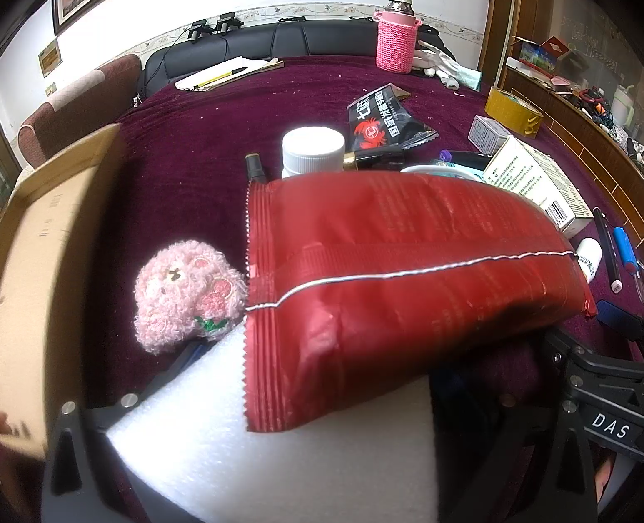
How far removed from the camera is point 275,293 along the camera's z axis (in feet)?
0.20

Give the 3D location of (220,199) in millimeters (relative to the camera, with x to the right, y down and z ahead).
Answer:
(-73, -45, 172)

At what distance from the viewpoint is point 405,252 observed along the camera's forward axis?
0.210 feet

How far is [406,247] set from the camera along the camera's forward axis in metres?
0.07

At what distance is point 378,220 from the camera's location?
0.234ft

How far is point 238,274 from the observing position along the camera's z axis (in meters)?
0.11

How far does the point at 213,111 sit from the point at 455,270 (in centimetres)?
35.1

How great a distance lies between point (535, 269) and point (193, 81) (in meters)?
0.61

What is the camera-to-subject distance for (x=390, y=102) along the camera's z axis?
0.562 ft

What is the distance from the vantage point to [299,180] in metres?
0.08

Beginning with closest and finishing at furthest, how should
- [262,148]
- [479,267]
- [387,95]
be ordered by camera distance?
[479,267]
[387,95]
[262,148]

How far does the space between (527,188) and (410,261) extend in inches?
5.25

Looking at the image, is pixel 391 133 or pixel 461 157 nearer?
pixel 391 133

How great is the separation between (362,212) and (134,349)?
0.448ft

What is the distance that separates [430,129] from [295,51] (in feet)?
4.41

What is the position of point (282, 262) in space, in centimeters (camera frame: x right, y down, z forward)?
(-1.0, 0.0, 6.6)

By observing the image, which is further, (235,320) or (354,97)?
(354,97)

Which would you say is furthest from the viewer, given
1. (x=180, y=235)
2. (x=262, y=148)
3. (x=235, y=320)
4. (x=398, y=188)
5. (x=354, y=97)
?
(x=354, y=97)

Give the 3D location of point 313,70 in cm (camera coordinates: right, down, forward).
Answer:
(-1.5, -37.7, 40.0)

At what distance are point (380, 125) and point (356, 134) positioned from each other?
2.2 cm

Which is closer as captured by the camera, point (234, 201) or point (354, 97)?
point (234, 201)

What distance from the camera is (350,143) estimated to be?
190 mm

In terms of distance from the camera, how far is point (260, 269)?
0.07 m
